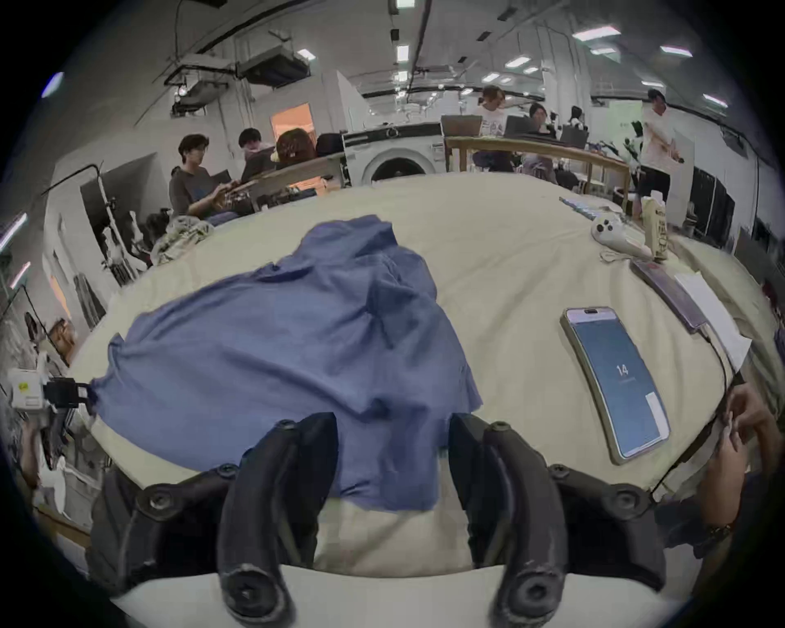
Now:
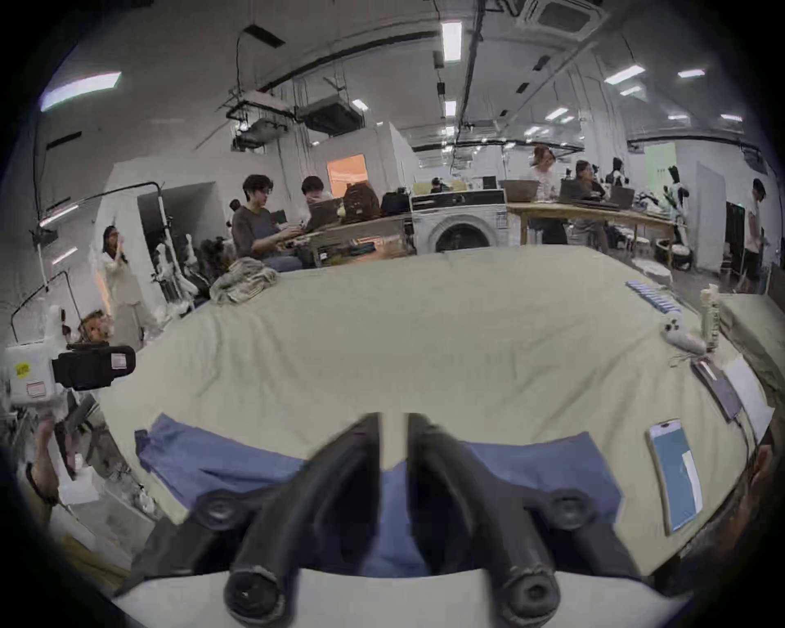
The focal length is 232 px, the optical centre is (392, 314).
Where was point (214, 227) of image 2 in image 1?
[158, 200]
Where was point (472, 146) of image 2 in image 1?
[427, 92]
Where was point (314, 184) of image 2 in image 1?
[251, 136]
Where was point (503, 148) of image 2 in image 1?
[460, 94]
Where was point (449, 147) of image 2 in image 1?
[402, 93]
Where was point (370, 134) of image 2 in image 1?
[316, 83]
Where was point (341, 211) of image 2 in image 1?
[274, 156]
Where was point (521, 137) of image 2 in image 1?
[479, 84]
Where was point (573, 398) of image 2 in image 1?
[461, 280]
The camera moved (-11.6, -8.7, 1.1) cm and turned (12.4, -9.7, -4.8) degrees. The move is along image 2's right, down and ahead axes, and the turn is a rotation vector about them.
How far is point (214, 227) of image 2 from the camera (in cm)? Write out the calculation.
Same point in image 1: (158, 200)
Lens distortion: too large to triangulate
Depth ≈ 389.5 cm
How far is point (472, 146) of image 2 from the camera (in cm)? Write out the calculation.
Same point in image 1: (427, 92)
Lens distortion: too large to triangulate
Depth ≈ 603.0 cm
